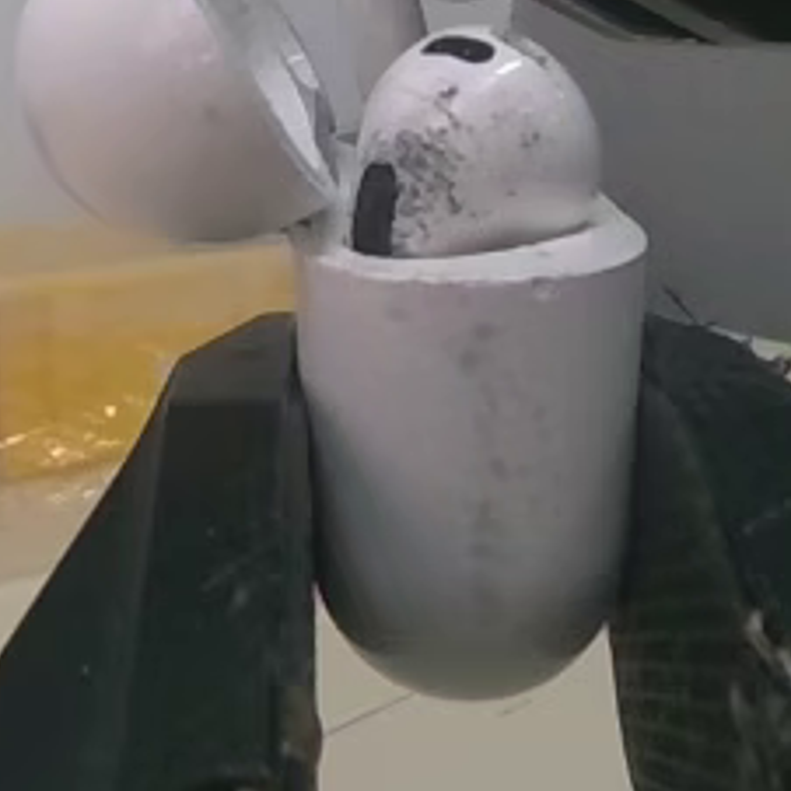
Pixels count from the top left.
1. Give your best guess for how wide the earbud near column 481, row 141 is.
1.3 cm
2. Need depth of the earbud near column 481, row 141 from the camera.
7.4 cm
